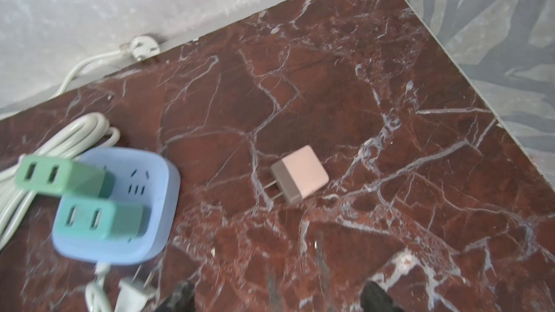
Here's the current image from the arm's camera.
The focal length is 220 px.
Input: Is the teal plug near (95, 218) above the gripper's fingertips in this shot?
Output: yes
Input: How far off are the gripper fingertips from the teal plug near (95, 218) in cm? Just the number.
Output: 14.1
